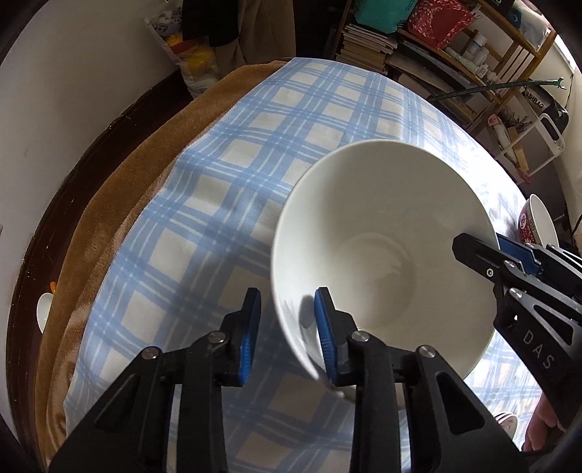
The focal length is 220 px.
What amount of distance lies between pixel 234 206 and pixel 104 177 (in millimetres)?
864

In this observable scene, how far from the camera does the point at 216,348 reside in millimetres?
69

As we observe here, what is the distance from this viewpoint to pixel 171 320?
0.412ft

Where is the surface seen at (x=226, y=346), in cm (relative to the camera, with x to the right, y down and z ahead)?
(-2.2, 4.0, 7.3)

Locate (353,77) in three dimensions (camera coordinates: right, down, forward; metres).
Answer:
(0.092, -0.222, 0.246)

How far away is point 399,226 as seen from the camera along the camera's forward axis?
0.458ft

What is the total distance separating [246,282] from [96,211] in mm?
247

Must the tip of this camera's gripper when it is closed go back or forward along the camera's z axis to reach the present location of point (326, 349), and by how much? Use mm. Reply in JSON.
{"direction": "back", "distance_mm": 53}

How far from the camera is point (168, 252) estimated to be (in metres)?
0.14

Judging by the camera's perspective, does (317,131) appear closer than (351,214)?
No

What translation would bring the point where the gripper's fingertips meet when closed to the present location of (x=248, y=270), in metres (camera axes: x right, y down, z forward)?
(-0.025, -0.014, 0.011)

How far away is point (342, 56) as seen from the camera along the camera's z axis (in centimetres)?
62.5

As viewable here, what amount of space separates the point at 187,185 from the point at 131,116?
0.84m

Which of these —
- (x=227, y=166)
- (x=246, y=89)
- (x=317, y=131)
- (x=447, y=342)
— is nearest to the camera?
(x=447, y=342)

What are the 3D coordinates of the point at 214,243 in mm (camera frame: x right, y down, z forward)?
(-49, 4, 145)

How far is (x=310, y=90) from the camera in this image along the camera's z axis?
22.2cm

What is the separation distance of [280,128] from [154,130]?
0.83 metres

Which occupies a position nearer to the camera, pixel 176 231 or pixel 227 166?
pixel 176 231

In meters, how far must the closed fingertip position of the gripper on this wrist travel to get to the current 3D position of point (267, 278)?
0.02

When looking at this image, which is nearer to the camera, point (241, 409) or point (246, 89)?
point (241, 409)

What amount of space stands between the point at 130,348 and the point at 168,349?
32 mm

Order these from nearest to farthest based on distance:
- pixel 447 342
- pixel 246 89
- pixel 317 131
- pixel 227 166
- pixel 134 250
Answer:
pixel 447 342 < pixel 134 250 < pixel 227 166 < pixel 317 131 < pixel 246 89

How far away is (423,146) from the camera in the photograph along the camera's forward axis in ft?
0.64

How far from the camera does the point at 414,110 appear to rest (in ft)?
0.74

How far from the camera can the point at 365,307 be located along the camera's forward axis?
136mm

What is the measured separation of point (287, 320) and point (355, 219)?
8.4cm

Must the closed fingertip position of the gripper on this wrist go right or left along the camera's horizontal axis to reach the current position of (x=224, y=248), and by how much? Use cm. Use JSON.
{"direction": "left", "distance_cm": 4.2}
